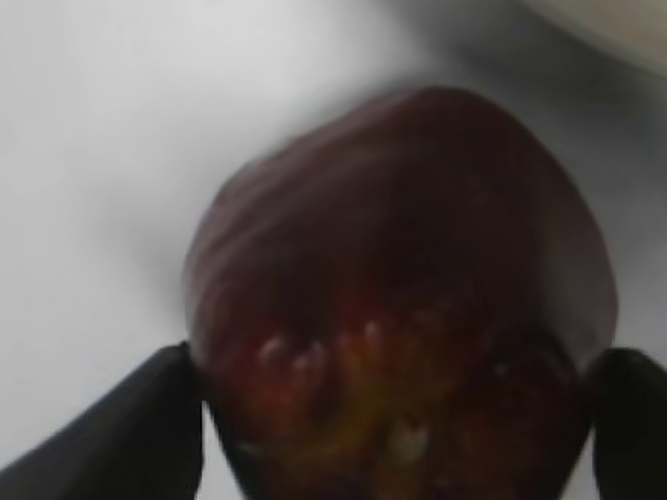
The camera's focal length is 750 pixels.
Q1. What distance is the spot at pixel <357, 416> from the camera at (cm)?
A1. It's roughly 9.4 cm from the lens.

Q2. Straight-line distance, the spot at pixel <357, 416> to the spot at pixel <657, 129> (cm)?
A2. Straight line: 9.9 cm.

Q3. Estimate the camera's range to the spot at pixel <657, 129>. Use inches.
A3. Maybe 6.0 in.

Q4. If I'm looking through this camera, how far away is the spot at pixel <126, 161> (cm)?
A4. Roughly 15.9 cm.

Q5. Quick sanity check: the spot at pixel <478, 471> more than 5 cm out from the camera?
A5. Yes.

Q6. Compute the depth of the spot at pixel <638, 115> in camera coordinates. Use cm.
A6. The camera is 15.2 cm from the spot at pixel <638, 115>.

